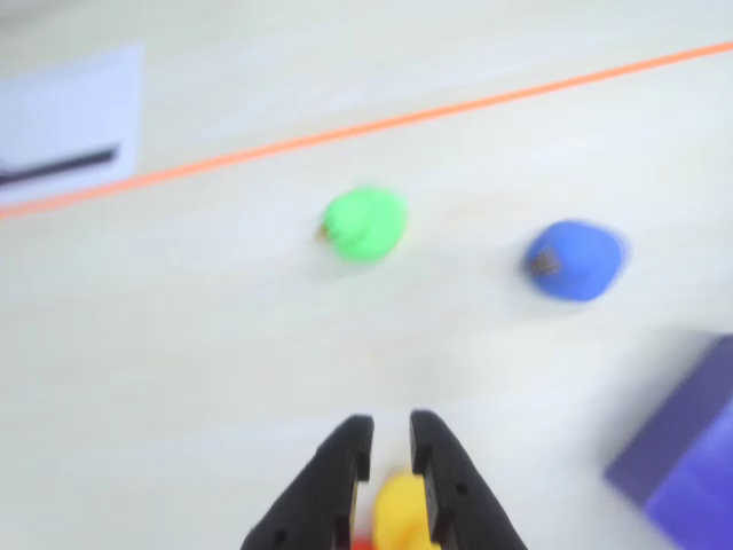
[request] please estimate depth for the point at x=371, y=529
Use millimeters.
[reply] ~224 millimeters
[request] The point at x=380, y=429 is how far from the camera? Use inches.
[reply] ~9.5 inches
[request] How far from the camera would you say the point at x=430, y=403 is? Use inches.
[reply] ~9.5 inches
